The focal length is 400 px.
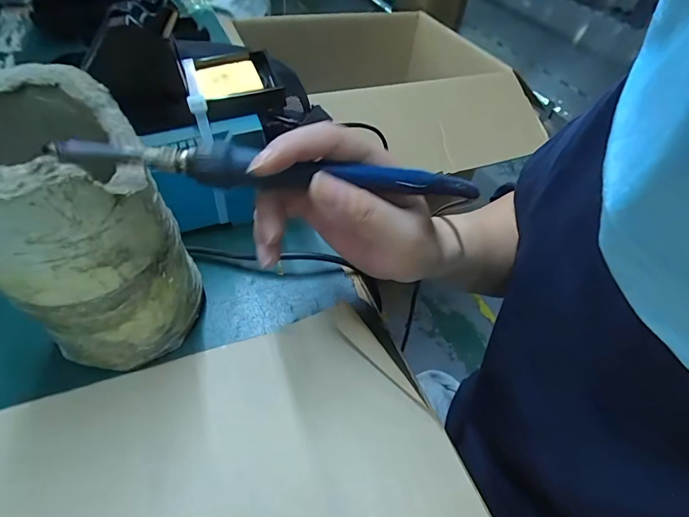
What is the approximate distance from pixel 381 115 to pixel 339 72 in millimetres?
584

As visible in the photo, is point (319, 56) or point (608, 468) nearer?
point (608, 468)

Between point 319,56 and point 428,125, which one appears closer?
point 428,125

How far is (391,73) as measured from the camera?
4.338 ft

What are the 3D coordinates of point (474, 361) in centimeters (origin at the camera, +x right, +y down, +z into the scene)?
(35.8, 28.3, 110.6)

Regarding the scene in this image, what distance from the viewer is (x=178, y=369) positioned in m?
0.266

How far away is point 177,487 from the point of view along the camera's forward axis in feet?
0.725

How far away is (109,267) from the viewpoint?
202mm

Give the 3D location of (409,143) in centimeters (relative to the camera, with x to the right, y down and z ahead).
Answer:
(13.5, -23.7, 82.5)

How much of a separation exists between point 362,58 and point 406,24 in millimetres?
153

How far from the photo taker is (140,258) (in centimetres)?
21.7

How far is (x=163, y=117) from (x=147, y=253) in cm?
13.3

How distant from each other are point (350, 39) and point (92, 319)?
44.45 inches

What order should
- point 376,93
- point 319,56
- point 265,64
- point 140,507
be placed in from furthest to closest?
point 319,56
point 376,93
point 265,64
point 140,507

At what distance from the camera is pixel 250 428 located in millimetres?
247

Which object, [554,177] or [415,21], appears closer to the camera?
[554,177]

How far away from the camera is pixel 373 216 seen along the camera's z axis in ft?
0.656

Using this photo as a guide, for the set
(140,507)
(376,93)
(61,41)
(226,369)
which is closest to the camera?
(140,507)

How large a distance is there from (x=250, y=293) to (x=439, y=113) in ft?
2.021

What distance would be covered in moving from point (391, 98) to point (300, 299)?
577mm

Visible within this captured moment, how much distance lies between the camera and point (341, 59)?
1.191 metres

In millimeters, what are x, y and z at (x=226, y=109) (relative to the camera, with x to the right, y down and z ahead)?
(-90, -114, 307)

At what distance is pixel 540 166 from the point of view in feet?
1.018
